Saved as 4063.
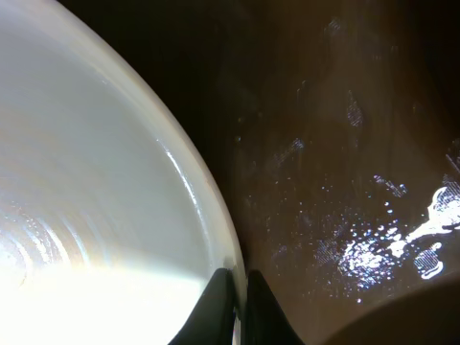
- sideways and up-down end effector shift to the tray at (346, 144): 29 mm right; 43 mm up
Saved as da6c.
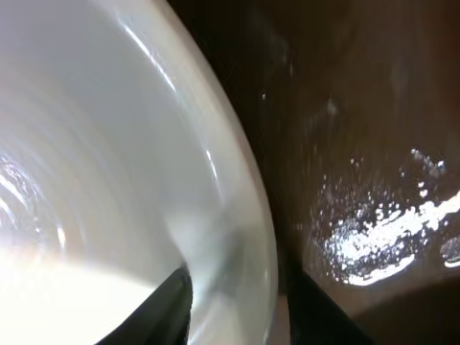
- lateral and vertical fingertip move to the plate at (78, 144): 43 mm left; 43 mm up
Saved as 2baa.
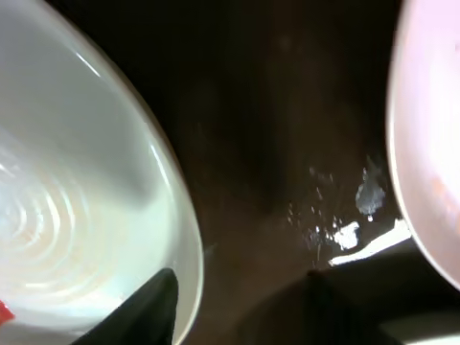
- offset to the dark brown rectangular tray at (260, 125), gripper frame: 7 mm right; 43 mm up; 27 mm forward
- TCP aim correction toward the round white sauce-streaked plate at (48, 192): 71 mm left; 16 mm up
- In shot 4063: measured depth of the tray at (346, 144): 83 mm
